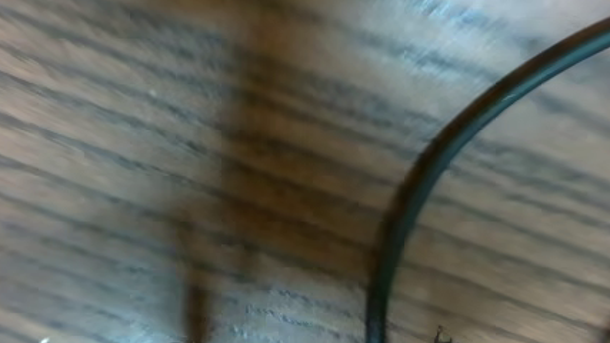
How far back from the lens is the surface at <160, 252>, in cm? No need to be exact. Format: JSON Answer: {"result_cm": 9}
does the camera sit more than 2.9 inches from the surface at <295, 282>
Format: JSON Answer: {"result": true}
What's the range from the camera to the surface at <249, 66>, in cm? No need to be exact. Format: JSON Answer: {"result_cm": 9}
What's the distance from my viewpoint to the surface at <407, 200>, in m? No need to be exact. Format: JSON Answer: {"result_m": 0.09}
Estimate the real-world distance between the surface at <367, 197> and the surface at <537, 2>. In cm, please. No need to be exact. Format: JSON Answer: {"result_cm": 5}
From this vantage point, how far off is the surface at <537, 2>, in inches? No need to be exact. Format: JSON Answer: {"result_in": 3}
